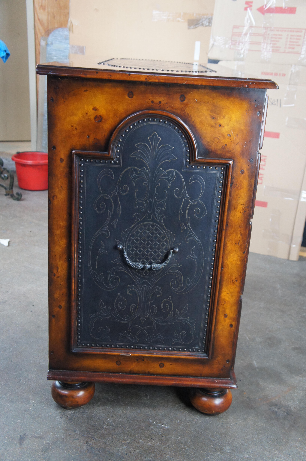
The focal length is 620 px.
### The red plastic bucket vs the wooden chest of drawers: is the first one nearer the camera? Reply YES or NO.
NO

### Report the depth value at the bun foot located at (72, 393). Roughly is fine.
around 1.5m

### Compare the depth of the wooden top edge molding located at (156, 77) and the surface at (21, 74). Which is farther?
the surface at (21, 74)

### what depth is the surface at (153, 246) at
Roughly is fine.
around 1.5m

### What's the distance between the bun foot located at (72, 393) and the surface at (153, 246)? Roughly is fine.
around 0.4m

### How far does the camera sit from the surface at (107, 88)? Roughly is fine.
around 1.4m

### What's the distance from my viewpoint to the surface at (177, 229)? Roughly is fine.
around 1.5m

